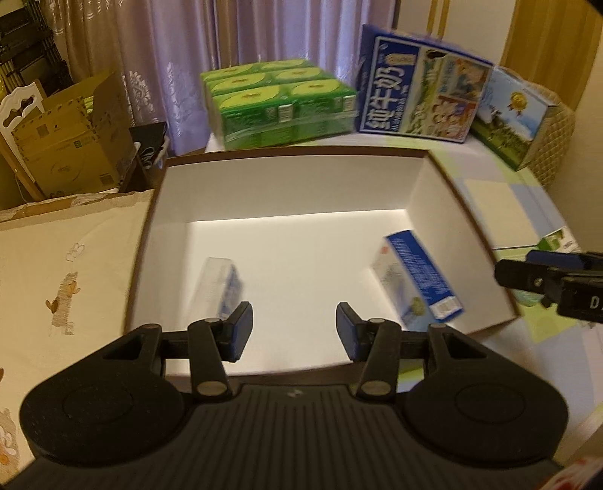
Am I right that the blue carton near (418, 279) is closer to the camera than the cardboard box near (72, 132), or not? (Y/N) Y
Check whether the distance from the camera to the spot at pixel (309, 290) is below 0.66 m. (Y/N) Y
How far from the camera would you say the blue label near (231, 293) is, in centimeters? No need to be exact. The camera is 29 cm from the blue label near (231, 293).
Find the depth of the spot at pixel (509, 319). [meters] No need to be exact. It's about 0.19 m away.
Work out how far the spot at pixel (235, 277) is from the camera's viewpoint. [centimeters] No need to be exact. Looks like 30 cm.
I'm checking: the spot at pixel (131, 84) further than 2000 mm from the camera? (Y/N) N
